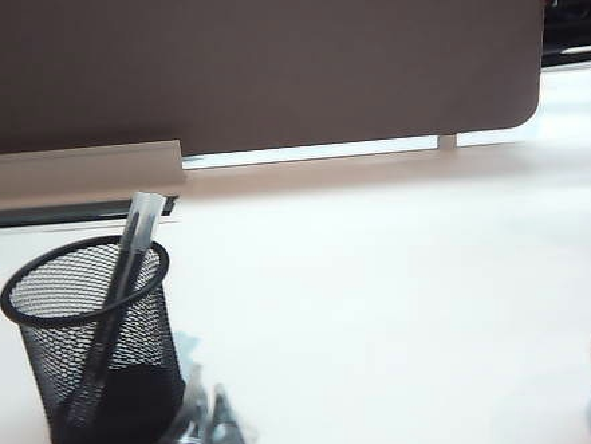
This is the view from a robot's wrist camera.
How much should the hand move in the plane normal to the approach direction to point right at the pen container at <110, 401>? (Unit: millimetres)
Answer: left by 77 mm, down by 197 mm
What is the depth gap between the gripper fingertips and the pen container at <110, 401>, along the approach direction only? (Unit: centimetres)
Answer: 15.1 cm
